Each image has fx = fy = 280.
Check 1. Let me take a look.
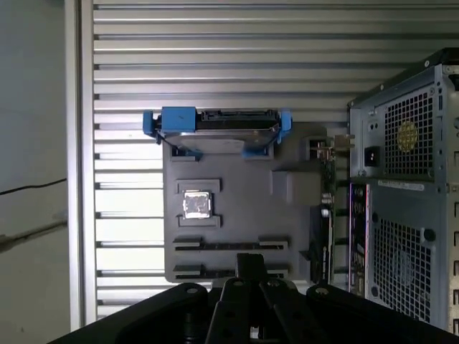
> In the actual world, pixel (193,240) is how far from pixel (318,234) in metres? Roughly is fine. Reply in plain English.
0.15 m
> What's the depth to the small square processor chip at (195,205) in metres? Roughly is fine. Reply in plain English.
I'd say 0.36 m.
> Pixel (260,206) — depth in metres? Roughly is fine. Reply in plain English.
Maybe 0.37 m.
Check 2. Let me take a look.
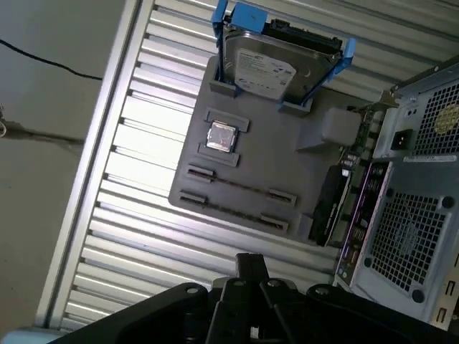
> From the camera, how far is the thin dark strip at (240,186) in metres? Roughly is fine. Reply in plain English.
Maybe 0.37 m.
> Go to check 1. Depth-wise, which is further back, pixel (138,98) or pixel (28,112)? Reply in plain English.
I think pixel (28,112).
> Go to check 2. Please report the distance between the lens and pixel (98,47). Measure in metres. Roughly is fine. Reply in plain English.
I'd say 1.17 m.
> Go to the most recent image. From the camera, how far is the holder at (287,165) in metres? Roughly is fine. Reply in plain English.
It's roughly 0.37 m from the lens.
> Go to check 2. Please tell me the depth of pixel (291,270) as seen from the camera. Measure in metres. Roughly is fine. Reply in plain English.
0.39 m.
